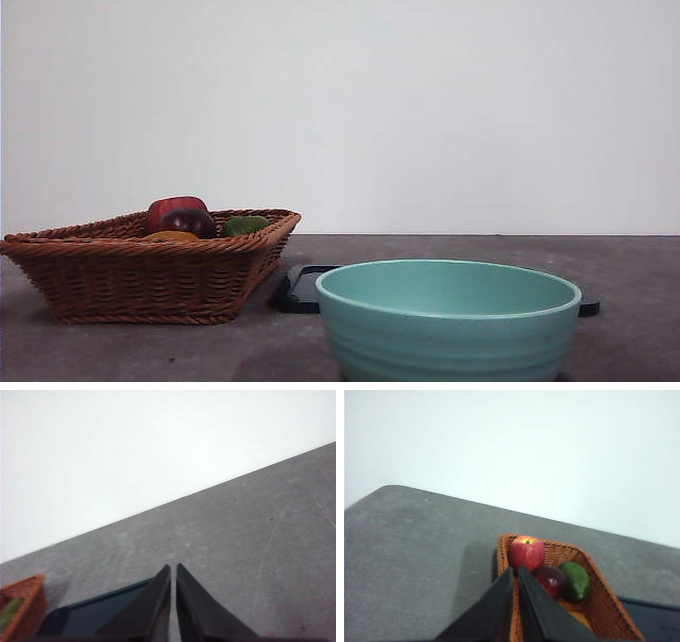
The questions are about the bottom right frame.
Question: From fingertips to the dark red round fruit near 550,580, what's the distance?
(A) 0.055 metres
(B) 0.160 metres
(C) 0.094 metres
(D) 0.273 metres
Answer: (D)

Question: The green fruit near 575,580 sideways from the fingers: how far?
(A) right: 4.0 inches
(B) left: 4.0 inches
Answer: (A)

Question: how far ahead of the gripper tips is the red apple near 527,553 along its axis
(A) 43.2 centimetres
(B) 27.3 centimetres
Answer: (B)

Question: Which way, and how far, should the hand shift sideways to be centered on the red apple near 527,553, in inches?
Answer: right: 0.7 inches

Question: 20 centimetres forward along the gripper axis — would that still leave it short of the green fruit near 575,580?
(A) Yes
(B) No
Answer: (A)

